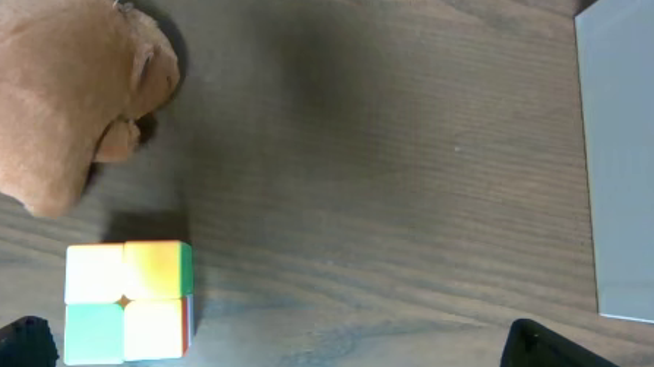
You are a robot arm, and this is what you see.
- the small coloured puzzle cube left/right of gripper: left
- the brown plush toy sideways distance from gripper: left by 91 mm
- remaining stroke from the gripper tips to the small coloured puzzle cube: 92 mm
